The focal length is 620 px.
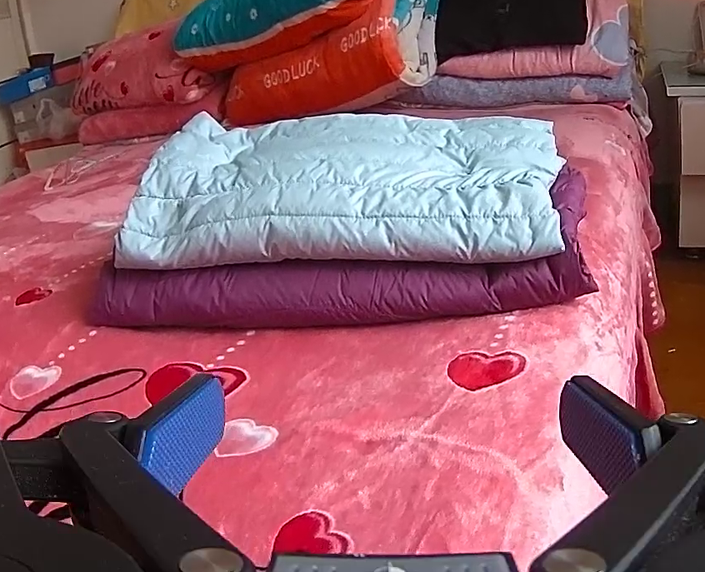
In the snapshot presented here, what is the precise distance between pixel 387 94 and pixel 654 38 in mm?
806

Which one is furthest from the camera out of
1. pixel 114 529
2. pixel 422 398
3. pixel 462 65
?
pixel 462 65

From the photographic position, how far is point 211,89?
159.0cm

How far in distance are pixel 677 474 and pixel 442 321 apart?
0.426 m

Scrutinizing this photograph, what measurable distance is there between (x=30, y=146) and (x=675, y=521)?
111.94 inches

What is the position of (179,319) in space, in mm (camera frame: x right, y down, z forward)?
(-158, 31, 543)

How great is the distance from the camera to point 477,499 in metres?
0.349

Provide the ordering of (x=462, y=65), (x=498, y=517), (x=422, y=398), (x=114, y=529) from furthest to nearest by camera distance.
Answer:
(x=462, y=65) > (x=422, y=398) > (x=498, y=517) > (x=114, y=529)

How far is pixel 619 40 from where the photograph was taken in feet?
3.696

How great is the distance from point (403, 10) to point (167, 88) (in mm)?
735

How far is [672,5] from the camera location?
53.73 inches

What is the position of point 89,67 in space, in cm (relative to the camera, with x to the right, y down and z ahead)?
(-91.7, -72.6, 187.3)

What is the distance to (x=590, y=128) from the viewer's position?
1039 mm

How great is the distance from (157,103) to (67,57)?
3.983 feet

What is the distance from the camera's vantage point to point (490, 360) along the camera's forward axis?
0.452m

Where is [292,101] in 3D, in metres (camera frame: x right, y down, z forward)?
(-0.147, -0.430, 1.386)

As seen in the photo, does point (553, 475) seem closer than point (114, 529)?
No

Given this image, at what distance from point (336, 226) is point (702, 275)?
4.322 ft

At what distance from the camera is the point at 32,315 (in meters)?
0.698

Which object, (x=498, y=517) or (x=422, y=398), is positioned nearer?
(x=498, y=517)

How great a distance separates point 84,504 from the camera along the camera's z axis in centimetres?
8.5

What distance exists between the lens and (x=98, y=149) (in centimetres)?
184.3

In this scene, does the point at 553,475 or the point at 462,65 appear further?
the point at 462,65
